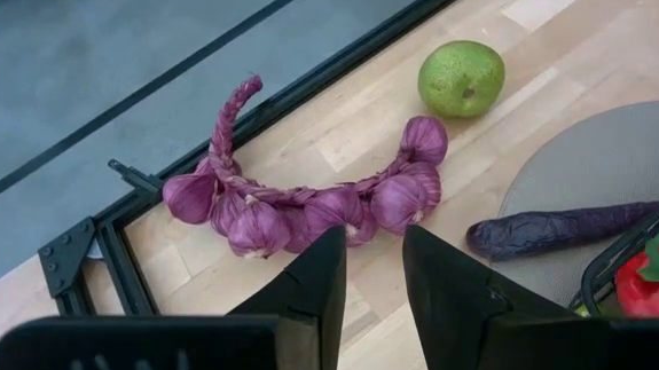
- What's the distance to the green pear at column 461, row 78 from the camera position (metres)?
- 0.340 meters.
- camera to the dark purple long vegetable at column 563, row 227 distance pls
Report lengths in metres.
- That's 0.297 meters.
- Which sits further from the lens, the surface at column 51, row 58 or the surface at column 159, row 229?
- The surface at column 51, row 58 is more distant.
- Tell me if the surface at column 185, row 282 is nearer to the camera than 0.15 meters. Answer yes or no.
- no
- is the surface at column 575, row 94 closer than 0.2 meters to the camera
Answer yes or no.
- no
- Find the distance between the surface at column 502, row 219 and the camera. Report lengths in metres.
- Roughly 0.310 meters.
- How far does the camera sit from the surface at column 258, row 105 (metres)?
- Approximately 0.428 meters.
